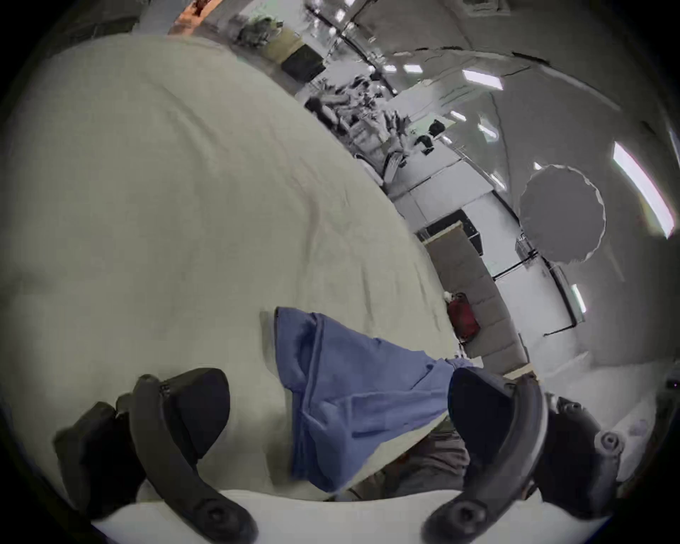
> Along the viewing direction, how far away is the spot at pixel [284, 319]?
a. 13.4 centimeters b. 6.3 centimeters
a.
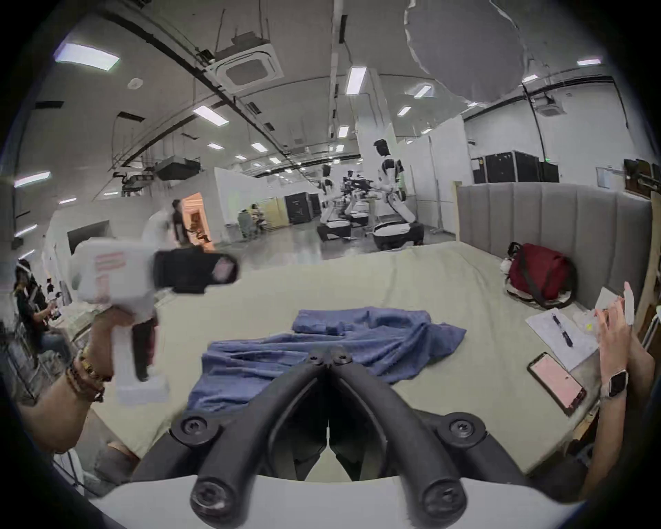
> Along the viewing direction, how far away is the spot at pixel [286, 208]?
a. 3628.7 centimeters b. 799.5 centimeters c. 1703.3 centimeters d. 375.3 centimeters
b.
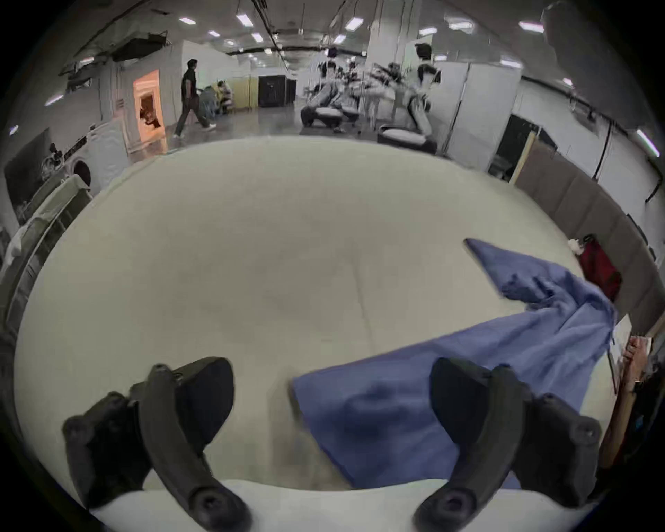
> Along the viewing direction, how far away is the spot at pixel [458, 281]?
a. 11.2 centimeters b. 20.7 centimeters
b.
